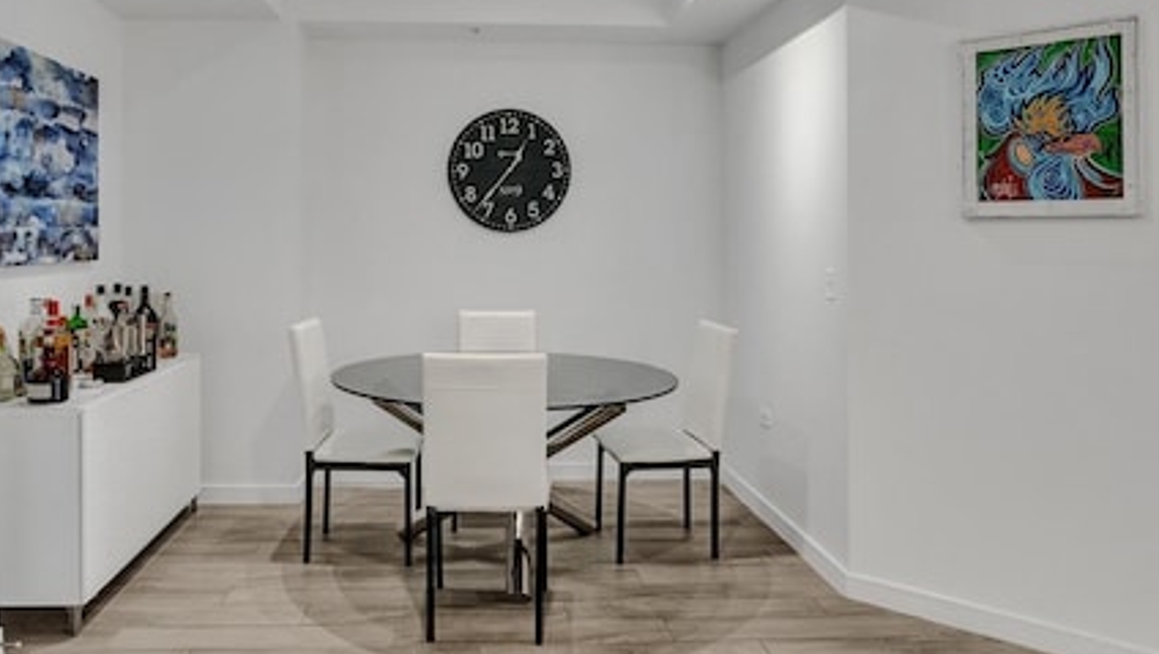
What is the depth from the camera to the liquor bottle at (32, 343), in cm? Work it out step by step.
Edge pixels: (33, 297), (28, 389)
Actual span across the line of sight ≈ 32.7 cm
Span in pixels = sqrt((33 - 28)^2 + (389 - 297)^2) = 92 px
Focal length ≈ 890 px
Distance = focal length * actual span / span in pixels = 890 * 32.7 / 92 = 316.3 cm
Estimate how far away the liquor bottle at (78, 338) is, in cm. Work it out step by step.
Edge pixels: (84, 294), (83, 372)
Actual span across the line of sight ≈ 31.0 cm
Span in pixels = sqrt((84 - 83)^2 + (372 - 294)^2) = 78 px
Distance = focal length * actual span / span in pixels = 890 * 31.0 / 78 = 353.7 cm
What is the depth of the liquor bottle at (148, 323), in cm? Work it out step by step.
Edge pixels: (146, 285), (150, 371)
Actual span across the line of sight ≈ 37.0 cm
Span in pixels = sqrt((150 - 146)^2 + (371 - 285)^2) = 86 px
Distance = focal length * actual span / span in pixels = 890 * 37.0 / 86 = 382.9 cm
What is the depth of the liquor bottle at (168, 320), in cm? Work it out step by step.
Edge pixels: (165, 291), (170, 358)
Actual span across the line of sight ≈ 31.8 cm
Span in pixels = sqrt((170 - 165)^2 + (358 - 291)^2) = 67 px
Distance = focal length * actual span / span in pixels = 890 * 31.8 / 67 = 422.4 cm
